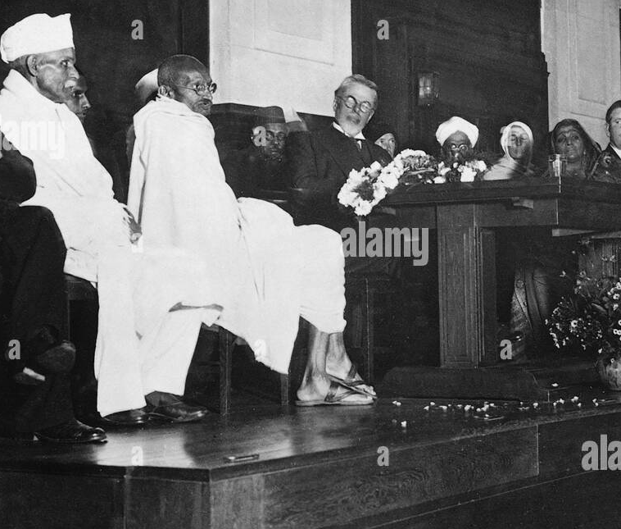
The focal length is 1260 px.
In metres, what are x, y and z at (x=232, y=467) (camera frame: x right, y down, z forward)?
(-0.18, 0.48, 2.98)

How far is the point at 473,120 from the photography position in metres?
8.23

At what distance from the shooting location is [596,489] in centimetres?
427

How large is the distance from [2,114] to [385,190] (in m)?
1.50

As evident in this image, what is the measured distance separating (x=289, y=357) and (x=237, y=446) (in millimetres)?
1184

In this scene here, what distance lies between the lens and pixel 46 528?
3144 millimetres

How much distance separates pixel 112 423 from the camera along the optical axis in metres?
4.13

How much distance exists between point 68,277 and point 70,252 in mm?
86

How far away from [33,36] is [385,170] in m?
1.43

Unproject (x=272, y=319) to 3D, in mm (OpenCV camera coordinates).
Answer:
(-138, 200, 4580)

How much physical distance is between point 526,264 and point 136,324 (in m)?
2.29

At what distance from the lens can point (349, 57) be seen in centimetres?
700

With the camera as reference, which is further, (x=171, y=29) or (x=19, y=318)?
(x=171, y=29)

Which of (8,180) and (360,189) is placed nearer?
(8,180)

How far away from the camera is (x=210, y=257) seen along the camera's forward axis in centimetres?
445

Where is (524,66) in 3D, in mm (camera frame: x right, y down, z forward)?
(1501, -1385, 8760)

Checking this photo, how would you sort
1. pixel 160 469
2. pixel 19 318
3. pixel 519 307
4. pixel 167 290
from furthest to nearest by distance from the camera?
pixel 519 307
pixel 167 290
pixel 19 318
pixel 160 469

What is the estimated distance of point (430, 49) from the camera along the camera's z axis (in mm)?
7833

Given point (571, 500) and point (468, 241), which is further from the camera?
point (468, 241)

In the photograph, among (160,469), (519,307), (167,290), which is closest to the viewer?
(160,469)

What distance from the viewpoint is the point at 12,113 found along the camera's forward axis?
13.8 ft

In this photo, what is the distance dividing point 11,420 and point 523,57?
234 inches

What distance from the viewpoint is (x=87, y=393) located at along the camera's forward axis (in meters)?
4.17
